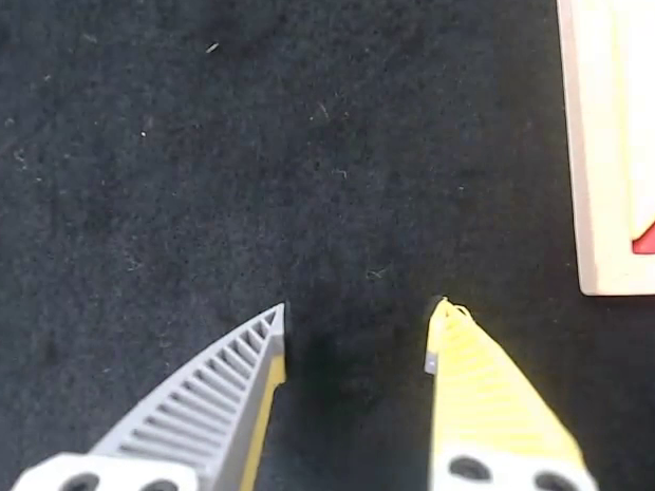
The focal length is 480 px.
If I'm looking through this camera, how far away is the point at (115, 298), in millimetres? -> I'd say 135 millimetres.
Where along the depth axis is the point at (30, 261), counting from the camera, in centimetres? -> About 14 centimetres.
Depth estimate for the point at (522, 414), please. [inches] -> Somewhere near 3 inches.
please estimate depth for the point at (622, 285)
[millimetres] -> 124 millimetres or so.
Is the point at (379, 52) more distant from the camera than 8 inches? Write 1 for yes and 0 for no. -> 0
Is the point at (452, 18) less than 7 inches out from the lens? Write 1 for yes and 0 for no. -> 1
